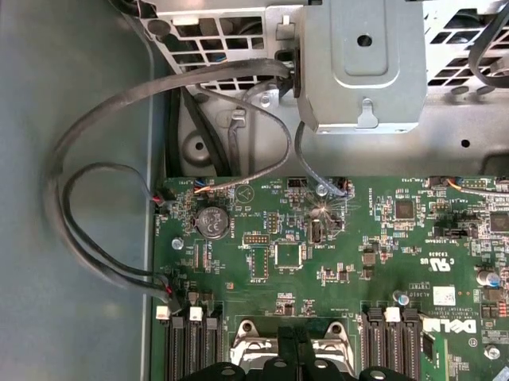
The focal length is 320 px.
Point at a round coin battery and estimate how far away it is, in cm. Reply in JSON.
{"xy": [211, 222], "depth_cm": 20.2}
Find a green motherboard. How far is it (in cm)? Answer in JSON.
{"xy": [318, 262], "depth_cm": 20.1}
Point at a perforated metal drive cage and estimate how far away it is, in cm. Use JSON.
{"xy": [272, 16], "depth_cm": 14.0}
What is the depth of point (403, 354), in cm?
18.9
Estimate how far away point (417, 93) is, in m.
0.124
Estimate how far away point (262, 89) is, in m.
0.207
